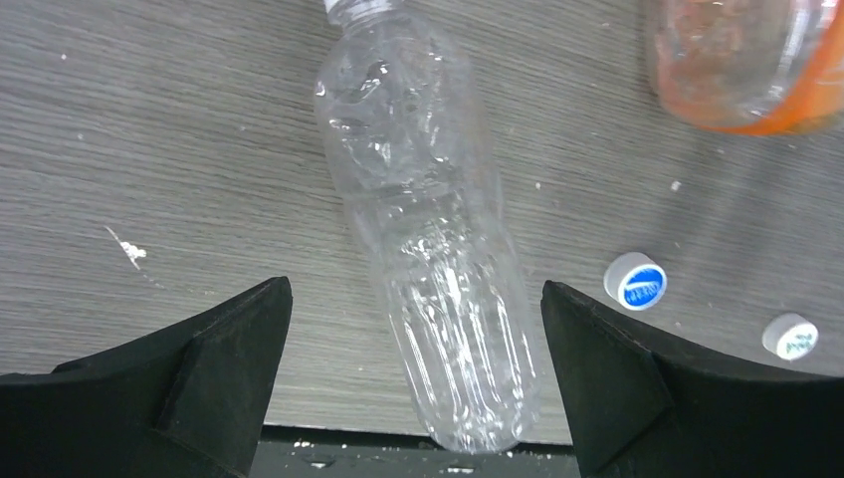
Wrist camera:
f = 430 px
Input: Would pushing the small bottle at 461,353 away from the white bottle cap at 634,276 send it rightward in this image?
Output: no
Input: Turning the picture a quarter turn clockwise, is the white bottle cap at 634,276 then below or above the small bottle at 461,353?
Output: below
